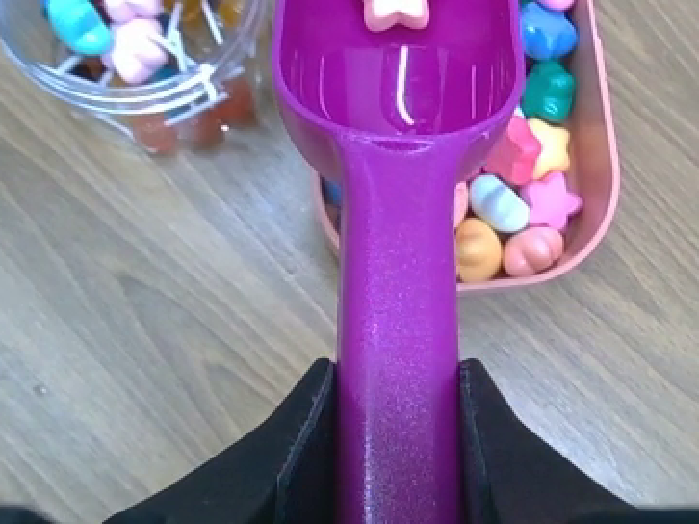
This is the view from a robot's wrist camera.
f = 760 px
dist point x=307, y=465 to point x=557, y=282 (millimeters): 205
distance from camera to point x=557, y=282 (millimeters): 284
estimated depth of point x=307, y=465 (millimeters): 99
